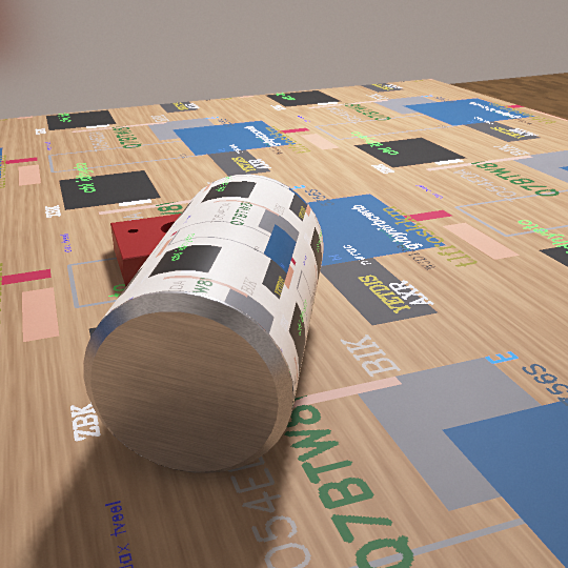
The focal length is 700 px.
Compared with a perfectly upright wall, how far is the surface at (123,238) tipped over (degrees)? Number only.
90
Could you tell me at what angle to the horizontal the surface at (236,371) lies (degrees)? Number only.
90
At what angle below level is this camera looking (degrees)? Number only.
26
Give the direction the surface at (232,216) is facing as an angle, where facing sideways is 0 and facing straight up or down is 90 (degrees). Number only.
83
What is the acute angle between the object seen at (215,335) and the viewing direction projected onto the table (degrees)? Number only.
8
